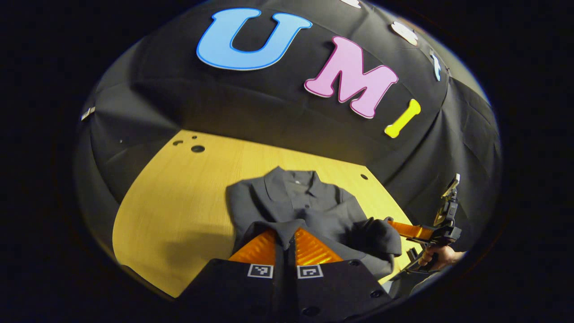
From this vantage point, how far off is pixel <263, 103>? Approx. 46.2 cm.
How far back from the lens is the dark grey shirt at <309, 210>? Approx. 32.6 cm.
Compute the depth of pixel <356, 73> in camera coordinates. Approx. 38.2 cm.
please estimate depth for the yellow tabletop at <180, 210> Approx. 24.8 cm.
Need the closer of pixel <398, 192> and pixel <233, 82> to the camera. Pixel <233, 82>.
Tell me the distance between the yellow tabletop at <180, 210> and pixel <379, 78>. Approx. 81.4 cm.
